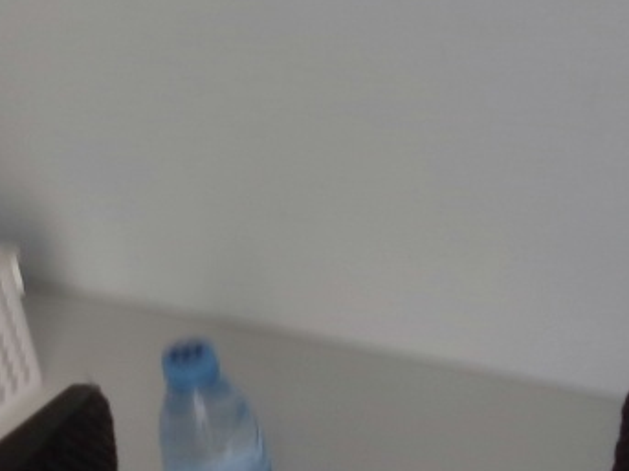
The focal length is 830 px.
The distance separating the bottle from the fingertips is 0.376 metres.
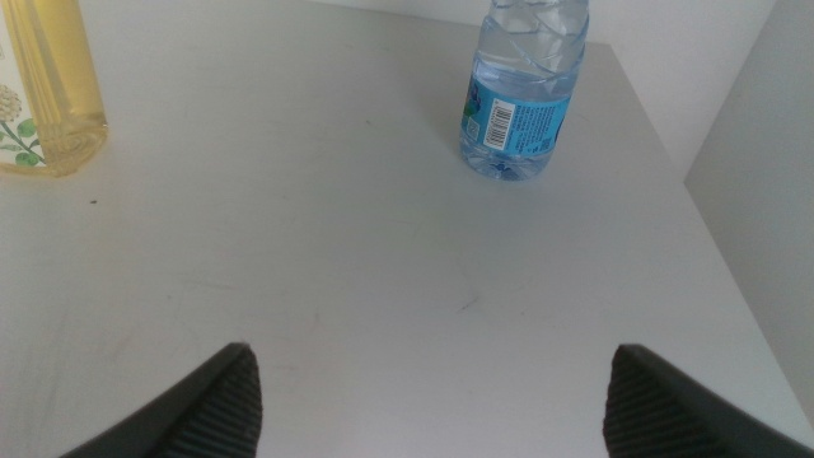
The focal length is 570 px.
The distance separating the tea bottle seen at [46, 88] from the fingertips is 0.301 metres.
